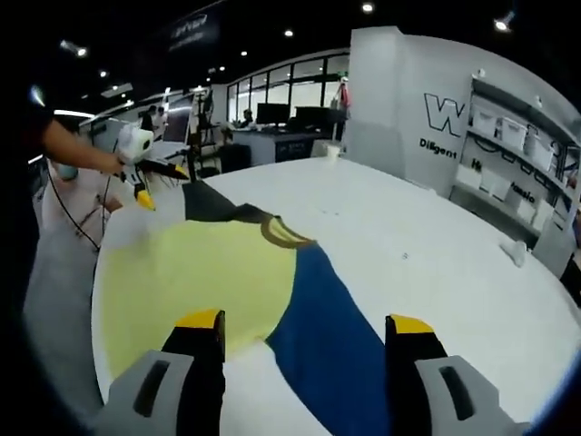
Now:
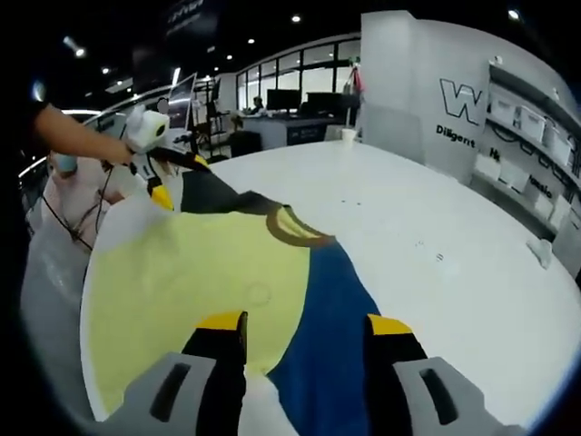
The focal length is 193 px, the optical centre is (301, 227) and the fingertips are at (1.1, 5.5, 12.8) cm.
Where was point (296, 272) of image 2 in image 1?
[284, 268]
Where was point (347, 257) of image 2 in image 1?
[326, 257]
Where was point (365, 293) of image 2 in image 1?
[343, 286]
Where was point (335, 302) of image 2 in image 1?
[317, 290]
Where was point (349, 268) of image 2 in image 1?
[328, 266]
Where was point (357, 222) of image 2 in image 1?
[338, 230]
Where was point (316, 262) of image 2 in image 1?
[301, 261]
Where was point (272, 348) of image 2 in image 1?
[268, 321]
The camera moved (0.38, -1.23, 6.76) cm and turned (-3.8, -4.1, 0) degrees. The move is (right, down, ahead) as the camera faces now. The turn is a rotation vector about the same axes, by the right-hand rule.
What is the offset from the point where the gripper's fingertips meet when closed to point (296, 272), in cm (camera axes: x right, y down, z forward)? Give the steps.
Match in image 1: (284, 268)
Lens distortion: small
Corrected for the turn = (284, 268) rotated by (3.8, 4.1, 0) degrees = (298, 255)
Parallax in y = 255 - 272 = -17 px
Pixels from centre = 255 - 227 = 28 px
Depth = (focal length * move down - pixels from centre * move ahead) / parallax = (193 * (-1.23) - 28 * 6.76) / (-17) = (-237.39 - 189.28) / (-17) = -426.67 / (-17) = 25.1 cm
Right of the camera = (x - centre x) * depth / focal length = (296 - 301) * 25.1 / 193 = -0.7 cm
Down from the camera = (y - centre y) * depth / focal length = (272 - 227) * 25.1 / 193 = 5.9 cm
Offset = (right, down, depth) - fingertips = (-0.7, 5.9, 25.1) - (1.1, 5.5, 12.8) = (-1.8, 0.4, 12.3) cm
Between the fingers? no
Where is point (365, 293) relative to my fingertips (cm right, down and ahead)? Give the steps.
Match in image 1: (343, 286)
Lens distortion: too large to triangulate
Depth: about 21.4 cm
Right of the camera: about 7.8 cm
Down from the camera: about 8.0 cm
Offset = (right, down, depth) - fingertips = (7.8, 8.0, 21.4) - (1.1, 5.5, 12.8) = (6.7, 2.5, 8.6) cm
Between the fingers? no
